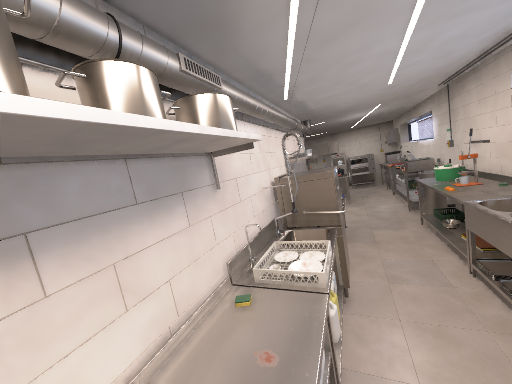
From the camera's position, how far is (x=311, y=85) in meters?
2.437

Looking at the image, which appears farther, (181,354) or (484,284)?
(484,284)

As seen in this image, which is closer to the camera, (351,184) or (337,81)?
(337,81)

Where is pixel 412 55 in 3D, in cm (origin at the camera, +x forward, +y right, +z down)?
(210.6, 161.1, -140.5)

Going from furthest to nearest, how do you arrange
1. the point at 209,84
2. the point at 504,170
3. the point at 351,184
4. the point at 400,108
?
the point at 351,184, the point at 400,108, the point at 504,170, the point at 209,84

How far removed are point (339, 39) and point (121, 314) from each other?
7.001ft

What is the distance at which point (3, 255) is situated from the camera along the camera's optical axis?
556 mm

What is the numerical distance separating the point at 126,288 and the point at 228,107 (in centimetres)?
93.2

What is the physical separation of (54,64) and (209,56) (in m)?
0.978

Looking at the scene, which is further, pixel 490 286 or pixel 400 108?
pixel 400 108

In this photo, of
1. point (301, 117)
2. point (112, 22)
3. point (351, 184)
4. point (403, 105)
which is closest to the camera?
point (112, 22)

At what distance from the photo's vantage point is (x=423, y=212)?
422.7cm

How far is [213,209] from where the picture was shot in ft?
4.606

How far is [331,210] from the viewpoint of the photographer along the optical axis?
222.1cm

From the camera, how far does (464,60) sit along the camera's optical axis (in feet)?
8.437

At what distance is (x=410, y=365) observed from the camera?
153.7 cm

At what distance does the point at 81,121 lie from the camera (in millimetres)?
417

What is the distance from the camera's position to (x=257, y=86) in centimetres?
215.8

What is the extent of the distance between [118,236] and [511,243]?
2.728m

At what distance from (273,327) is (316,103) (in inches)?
128.53

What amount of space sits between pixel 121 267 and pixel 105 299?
0.116 m

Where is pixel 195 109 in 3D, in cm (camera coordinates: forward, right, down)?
(96.3, -28.5, -38.8)

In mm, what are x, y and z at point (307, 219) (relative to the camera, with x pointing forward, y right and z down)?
(2347, 591, 315)
